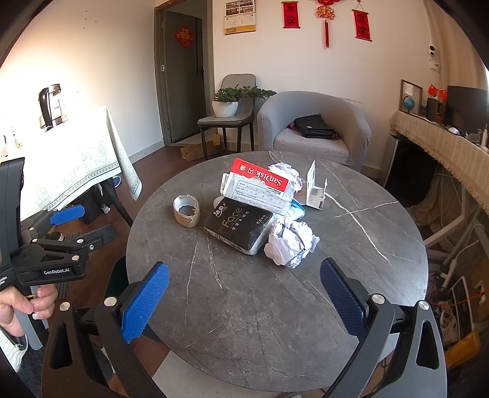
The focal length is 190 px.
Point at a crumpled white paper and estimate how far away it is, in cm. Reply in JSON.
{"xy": [290, 241], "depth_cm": 18.2}
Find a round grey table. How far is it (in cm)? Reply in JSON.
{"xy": [244, 300], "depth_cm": 16.3}
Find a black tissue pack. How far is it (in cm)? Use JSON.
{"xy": [240, 226], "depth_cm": 20.8}
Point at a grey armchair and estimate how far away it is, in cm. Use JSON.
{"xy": [311, 146], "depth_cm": 102.4}
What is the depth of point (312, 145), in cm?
102.5
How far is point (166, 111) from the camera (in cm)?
208.7
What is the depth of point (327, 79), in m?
1.19
